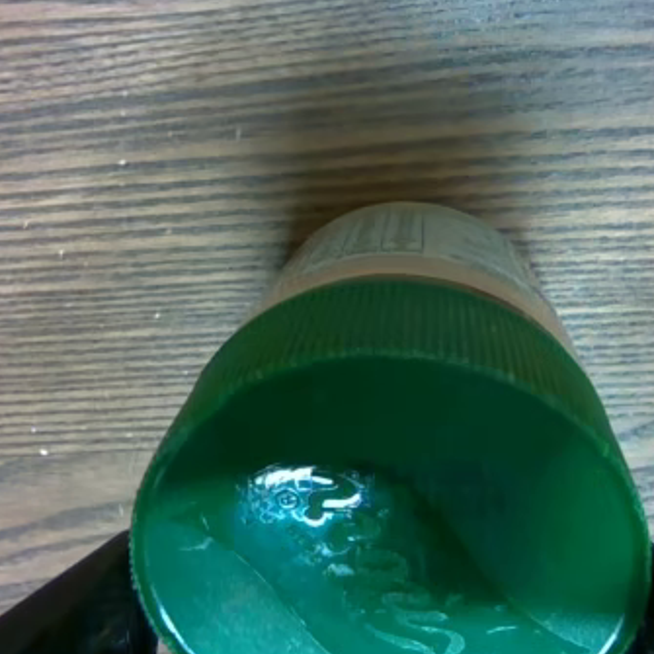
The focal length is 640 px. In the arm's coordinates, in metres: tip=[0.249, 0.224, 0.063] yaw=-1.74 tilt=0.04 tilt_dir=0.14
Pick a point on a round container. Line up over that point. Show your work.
Round container: at (391, 537)
Going straight down, the gripper lands at: (399, 569)
Offset right in the image ≈ -0.001 m
Offset up in the image ≈ 0.018 m
Image right, in the arm's axes = (cos(yaw), sin(yaw)) = (cos(-1.74), sin(-1.74)) = (-0.168, -0.986)
Image up, in the arm's axes = (-sin(yaw), cos(yaw)) = (0.986, -0.168)
Move = offset right * image right + offset up * image up = -0.001 * (-0.168, -0.986) + 0.018 * (0.986, -0.168) = (0.018, -0.002) m
Goal = tip + move = (0.249, 0.224) + (0.018, -0.002) = (0.267, 0.222) m
Distance to move = sqrt(0.018^2 + (-0.002)^2) = 0.018 m
Lined up already (within 0.02 m)? 0.018 < 0.02, so yes
